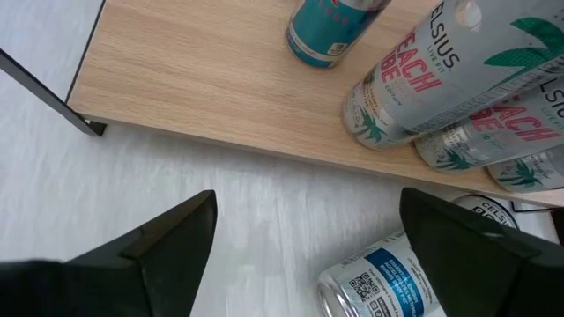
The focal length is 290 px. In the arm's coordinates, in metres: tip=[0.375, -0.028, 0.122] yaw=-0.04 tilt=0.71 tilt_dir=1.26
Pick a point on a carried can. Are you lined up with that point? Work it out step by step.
Carried can: pixel (514, 130)
Where the gripper would land, going straight down: (257, 229)
Gap right in the picture ~ 0.123 m
Gap up in the picture ~ 0.046 m
Picture right, in the arm's axes = (cos(yaw), sin(yaw)) = (cos(-0.04), sin(-0.04)) = (0.999, -0.040)
Picture up, in the arm's axes = (-sin(yaw), cos(yaw)) = (0.040, 0.999)
Move = gap right * picture right + gap up * picture up = 0.123 * (0.999, -0.040) + 0.046 * (0.040, 0.999) = (0.125, 0.041) m
Goal = tip + move = (0.375, -0.028) + (0.125, 0.041) = (0.500, 0.013) m
Distance to move = sqrt(0.125**2 + 0.041**2) = 0.132 m
Lined up (within 0.02 m)? 0.132 >= 0.02, so no
